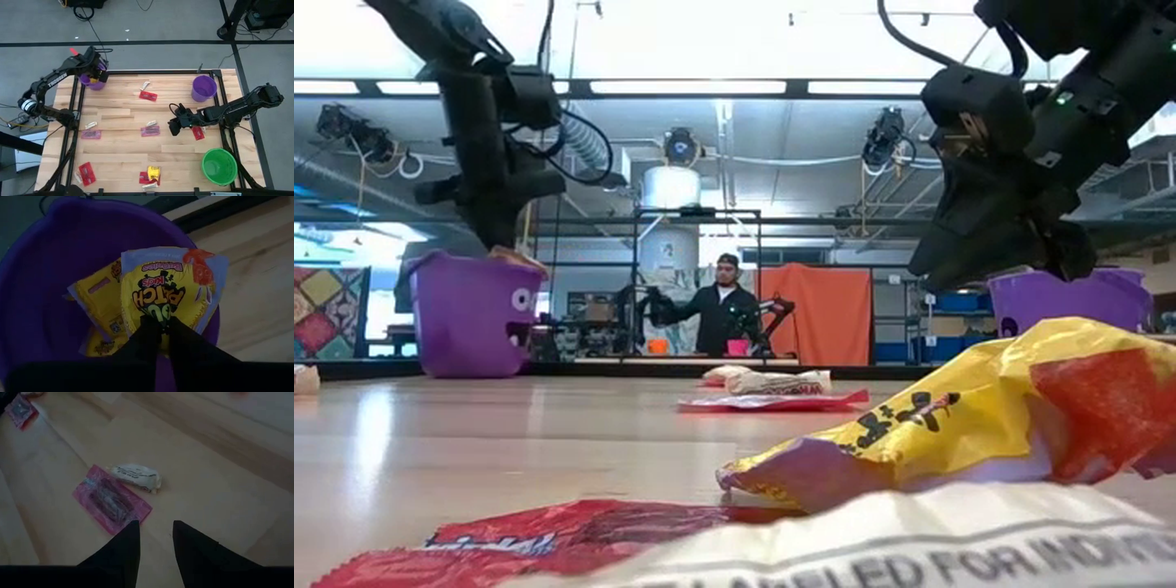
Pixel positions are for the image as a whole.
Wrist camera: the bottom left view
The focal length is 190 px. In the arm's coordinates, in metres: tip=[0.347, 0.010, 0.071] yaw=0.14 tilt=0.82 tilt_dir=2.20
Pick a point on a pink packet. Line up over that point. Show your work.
Pink packet: pixel (112, 500)
Where the gripper would land: (189, 541)
Offset right in the picture ≈ -0.089 m
Offset up in the picture ≈ 0.052 m
Picture right, in the arm's axes = (cos(yaw), sin(yaw)) = (cos(0.14), sin(0.14)) = (0.990, 0.140)
Picture up, in the arm's axes = (-sin(yaw), cos(yaw)) = (-0.140, 0.990)
Move = offset right * picture right + offset up * picture up = -0.089 * (0.990, 0.140) + 0.052 * (-0.140, 0.990) = (-0.095, 0.039) m
Target = tip + move = (0.347, 0.010) + (-0.095, 0.039) = (0.252, 0.049) m
Distance to move = sqrt((-0.095)^2 + 0.039^2) = 0.103 m
Lined up already (within 0.02 m)? 0.103 >= 0.02, so no
